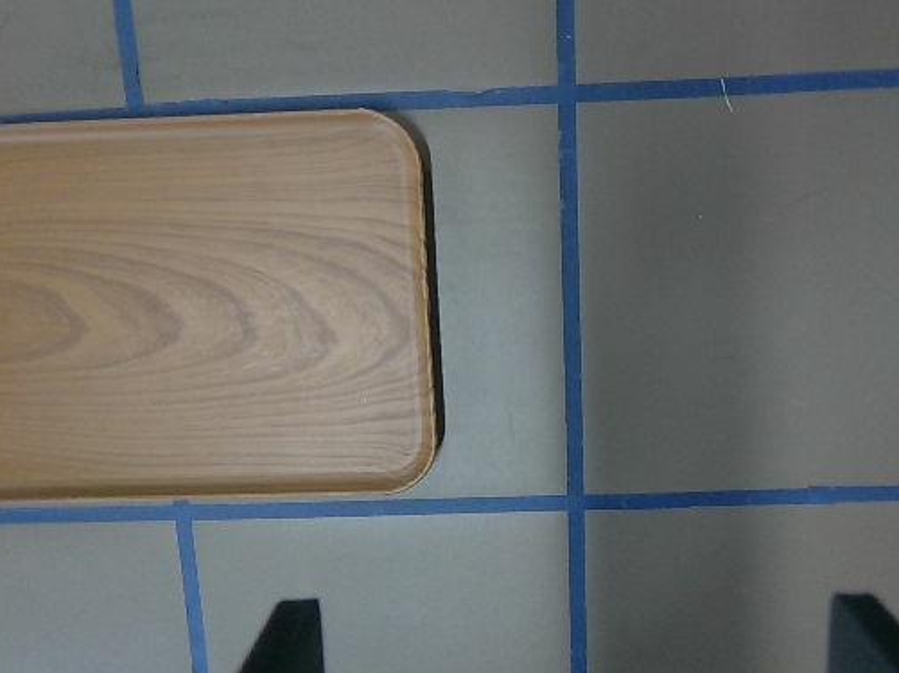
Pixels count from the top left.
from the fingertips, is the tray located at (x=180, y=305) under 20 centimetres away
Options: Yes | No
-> No
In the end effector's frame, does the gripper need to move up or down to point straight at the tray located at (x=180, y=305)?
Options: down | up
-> up
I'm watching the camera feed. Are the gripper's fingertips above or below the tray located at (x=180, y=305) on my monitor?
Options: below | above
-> below
